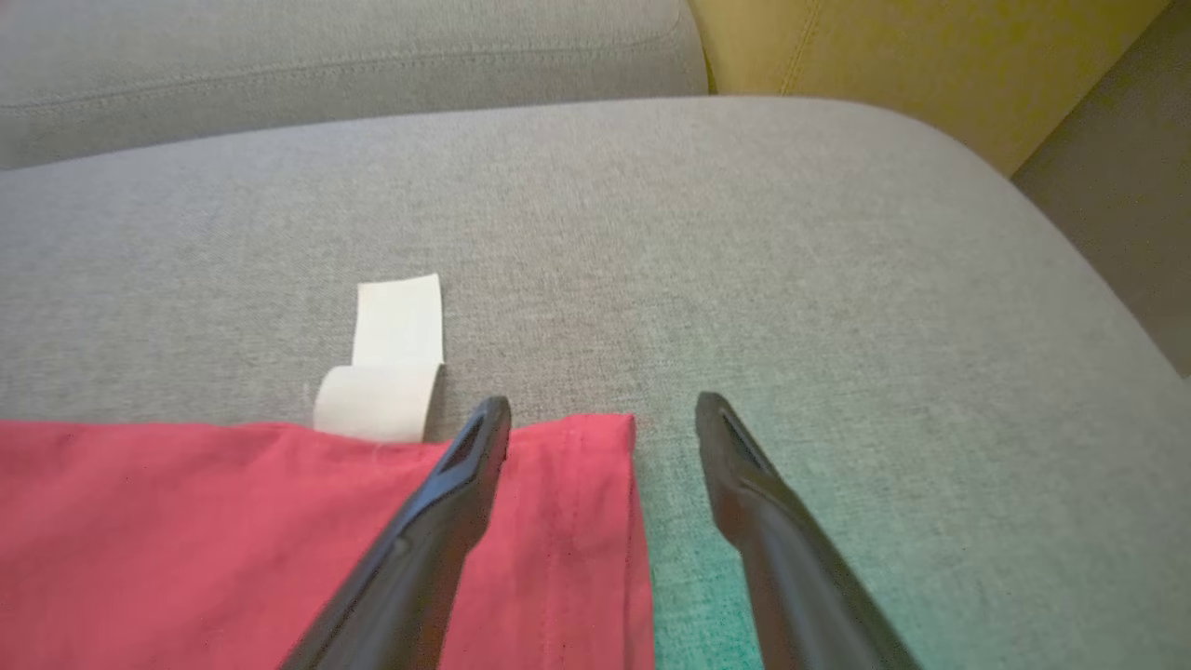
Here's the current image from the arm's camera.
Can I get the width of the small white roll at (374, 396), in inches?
approximately 1.2 in
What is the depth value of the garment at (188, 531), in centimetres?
approximately 10.1 cm
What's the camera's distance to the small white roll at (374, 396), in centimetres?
approximately 11.9 cm
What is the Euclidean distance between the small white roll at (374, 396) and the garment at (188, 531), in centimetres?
approximately 5.0 cm
